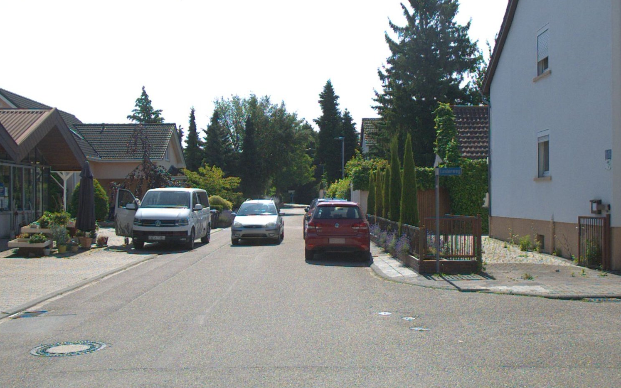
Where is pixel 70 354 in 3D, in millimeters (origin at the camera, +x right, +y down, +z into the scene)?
(-2521, 1605, 7053)

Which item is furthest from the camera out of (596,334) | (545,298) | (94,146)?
(94,146)

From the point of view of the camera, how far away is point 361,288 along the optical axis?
11966 mm

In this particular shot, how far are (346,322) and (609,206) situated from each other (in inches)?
328

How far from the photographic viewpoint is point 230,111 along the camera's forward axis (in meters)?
66.2

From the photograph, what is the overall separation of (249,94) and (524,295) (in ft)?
186

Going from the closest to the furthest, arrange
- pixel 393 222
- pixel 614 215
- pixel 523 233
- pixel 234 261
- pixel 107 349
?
1. pixel 107 349
2. pixel 614 215
3. pixel 234 261
4. pixel 393 222
5. pixel 523 233

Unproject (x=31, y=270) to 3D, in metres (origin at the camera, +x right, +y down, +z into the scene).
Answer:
(-6.57, 1.72, 15.83)

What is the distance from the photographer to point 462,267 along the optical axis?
1419cm

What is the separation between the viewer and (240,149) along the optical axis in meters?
63.2

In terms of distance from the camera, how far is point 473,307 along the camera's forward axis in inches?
388

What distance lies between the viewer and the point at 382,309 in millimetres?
9694

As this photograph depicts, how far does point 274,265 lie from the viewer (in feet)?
52.2

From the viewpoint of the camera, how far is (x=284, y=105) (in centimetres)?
6727

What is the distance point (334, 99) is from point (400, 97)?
47.9 feet

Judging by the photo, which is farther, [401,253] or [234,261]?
[234,261]

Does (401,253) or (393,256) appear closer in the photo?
(401,253)

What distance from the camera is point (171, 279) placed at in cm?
1369

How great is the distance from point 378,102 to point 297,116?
1417 cm

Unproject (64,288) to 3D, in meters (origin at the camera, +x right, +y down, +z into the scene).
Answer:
(-4.66, 1.70, 12.74)

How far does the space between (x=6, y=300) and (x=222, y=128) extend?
51.3m

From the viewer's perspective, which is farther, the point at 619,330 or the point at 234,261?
the point at 234,261

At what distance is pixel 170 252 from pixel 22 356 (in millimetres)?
13816
